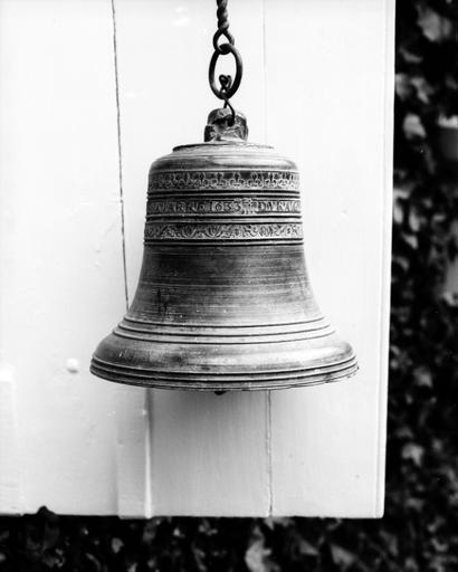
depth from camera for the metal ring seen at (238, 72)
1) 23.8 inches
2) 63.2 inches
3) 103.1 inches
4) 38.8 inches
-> 4) 38.8 inches
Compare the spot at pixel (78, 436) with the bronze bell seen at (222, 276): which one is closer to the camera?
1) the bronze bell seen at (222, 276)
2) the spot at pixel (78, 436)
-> 1) the bronze bell seen at (222, 276)
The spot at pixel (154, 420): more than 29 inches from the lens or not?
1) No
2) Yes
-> 2) Yes
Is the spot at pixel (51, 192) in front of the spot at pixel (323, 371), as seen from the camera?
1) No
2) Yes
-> 1) No
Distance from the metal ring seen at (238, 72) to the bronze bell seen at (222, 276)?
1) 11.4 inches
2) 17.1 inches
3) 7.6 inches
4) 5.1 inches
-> 3) 7.6 inches
